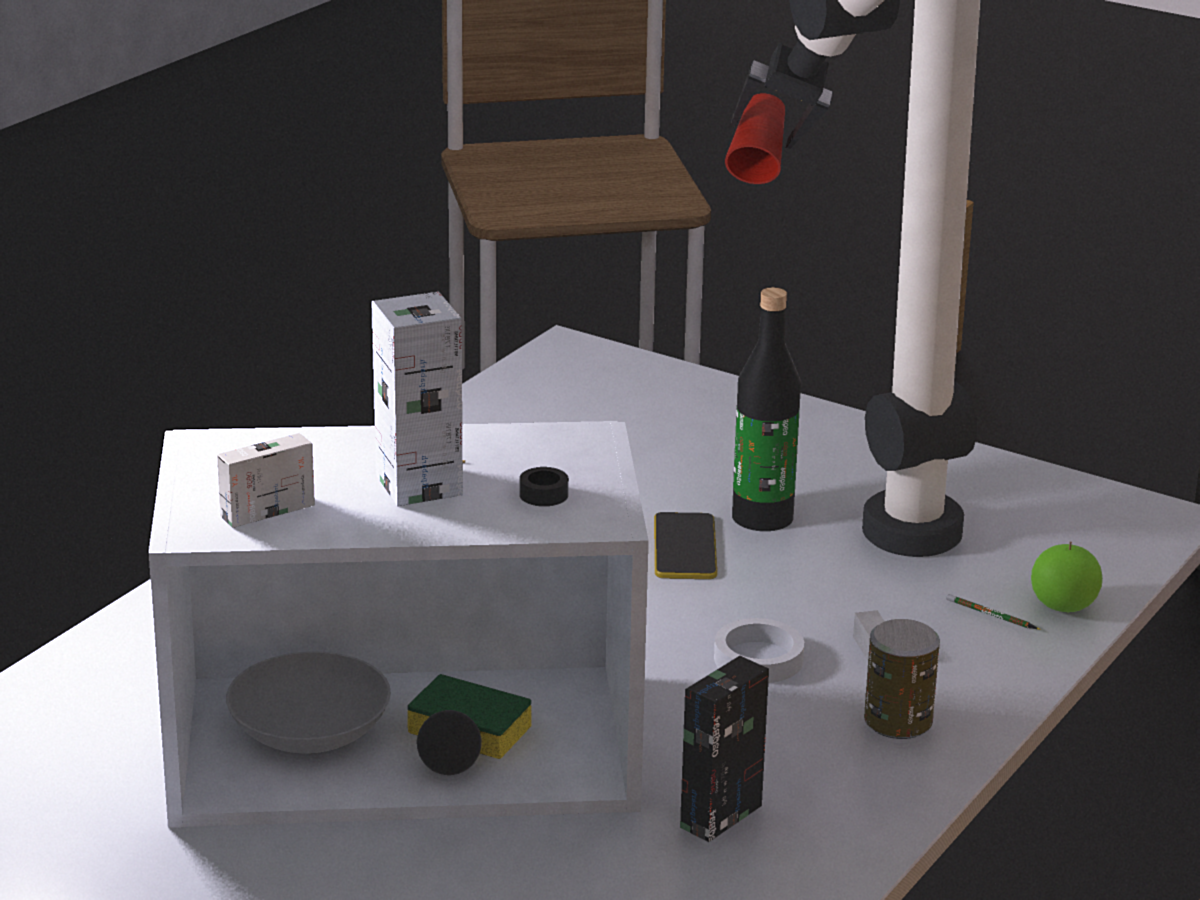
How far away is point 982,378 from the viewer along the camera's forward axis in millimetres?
5248

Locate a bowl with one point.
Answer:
[308,700]

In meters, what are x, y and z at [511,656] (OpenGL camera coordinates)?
(-0.097, -0.226, -2.925)

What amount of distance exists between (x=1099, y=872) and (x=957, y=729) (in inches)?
40.55

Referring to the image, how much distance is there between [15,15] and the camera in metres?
6.336

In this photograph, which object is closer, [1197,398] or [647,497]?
[647,497]

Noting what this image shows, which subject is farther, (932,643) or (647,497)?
(647,497)

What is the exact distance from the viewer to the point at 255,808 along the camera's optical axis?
2690 mm

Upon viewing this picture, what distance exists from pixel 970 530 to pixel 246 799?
1.020 metres

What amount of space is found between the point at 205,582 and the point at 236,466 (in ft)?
1.070

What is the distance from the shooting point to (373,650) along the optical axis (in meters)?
2.907

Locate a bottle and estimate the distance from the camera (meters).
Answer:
(767,426), 3.189 meters

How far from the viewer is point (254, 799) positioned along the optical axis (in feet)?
8.870

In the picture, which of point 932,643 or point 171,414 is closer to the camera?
point 932,643

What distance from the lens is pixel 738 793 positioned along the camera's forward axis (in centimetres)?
268.9

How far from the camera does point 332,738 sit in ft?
8.952

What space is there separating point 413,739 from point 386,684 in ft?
0.213

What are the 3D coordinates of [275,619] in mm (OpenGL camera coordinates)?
(-350, -183, -2879)

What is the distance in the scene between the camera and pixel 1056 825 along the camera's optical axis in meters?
3.899
